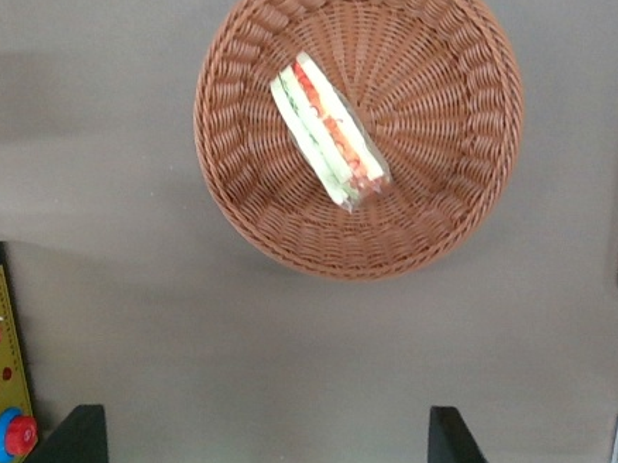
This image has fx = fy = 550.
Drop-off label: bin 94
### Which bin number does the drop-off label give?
Bin 94

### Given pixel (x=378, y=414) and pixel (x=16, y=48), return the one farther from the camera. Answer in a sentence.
The farther one is pixel (x=378, y=414).

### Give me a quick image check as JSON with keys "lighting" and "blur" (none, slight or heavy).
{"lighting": "soft and fairly even, with faint shadows", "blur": "slight"}

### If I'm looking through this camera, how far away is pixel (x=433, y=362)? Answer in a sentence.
The depth is 622 mm.

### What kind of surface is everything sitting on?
A smooth, plain grey surface

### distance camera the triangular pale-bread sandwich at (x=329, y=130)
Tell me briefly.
Around 453 mm.

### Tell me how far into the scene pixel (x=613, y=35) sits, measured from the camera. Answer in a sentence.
I'd estimate 508 mm.

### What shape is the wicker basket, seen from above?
It's round, though its top edge is cut off by the frame.

